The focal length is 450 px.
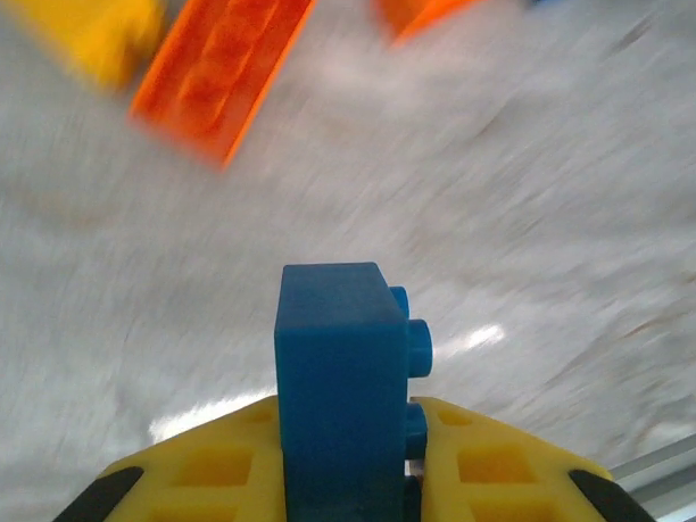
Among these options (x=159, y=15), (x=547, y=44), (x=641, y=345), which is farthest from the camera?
(x=641, y=345)

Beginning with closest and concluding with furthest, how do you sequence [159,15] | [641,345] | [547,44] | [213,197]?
[159,15], [213,197], [547,44], [641,345]

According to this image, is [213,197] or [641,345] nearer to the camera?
[213,197]

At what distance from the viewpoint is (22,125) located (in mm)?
141

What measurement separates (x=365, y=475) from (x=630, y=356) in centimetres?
19.5

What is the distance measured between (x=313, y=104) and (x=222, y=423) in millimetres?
121

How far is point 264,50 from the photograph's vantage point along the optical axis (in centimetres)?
13.6

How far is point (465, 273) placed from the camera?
0.185 meters

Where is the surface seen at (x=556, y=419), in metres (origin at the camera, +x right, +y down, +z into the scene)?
(0.096, 0.073, 0.204)

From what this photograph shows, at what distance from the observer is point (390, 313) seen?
2.62 inches

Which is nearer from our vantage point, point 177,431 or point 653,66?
point 177,431

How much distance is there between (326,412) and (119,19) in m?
0.117

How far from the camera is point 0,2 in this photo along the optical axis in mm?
136

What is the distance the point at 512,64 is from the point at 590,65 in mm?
39

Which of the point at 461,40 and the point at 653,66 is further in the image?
the point at 653,66

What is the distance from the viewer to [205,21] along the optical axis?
13.2cm

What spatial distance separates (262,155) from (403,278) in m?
0.072

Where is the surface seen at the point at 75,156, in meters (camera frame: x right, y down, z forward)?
(-0.090, -0.035, 0.145)

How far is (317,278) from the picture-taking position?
0.087m

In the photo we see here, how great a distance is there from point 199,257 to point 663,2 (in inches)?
8.92

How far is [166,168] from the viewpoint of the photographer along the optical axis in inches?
6.01

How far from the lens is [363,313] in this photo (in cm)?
6.7

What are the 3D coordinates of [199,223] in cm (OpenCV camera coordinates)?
(-5.3, -1.3, 15.7)
